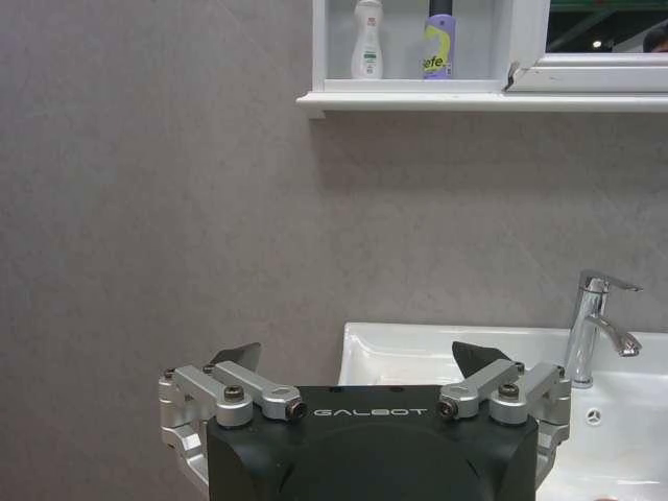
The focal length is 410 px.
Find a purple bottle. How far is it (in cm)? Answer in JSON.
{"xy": [439, 30], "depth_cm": 59.5}
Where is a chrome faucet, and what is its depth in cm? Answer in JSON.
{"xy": [590, 323], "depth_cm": 64.2}
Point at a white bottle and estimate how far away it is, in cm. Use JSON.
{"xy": [367, 56], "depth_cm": 61.4}
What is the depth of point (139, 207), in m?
0.765
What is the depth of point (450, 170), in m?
0.712
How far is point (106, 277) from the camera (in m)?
0.798
